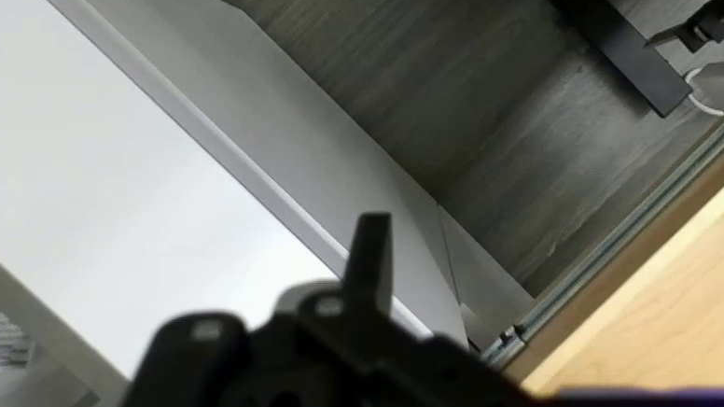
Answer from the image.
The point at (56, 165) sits 383 millimetres from the camera.
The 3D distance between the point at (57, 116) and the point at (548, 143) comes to 898 millimetres.
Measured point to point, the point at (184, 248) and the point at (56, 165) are 78 millimetres apart.
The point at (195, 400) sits 97 millimetres from the camera.
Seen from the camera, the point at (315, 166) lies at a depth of 538 millimetres.
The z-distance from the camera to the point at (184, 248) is 389 millimetres.
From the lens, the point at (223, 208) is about 391 millimetres away.
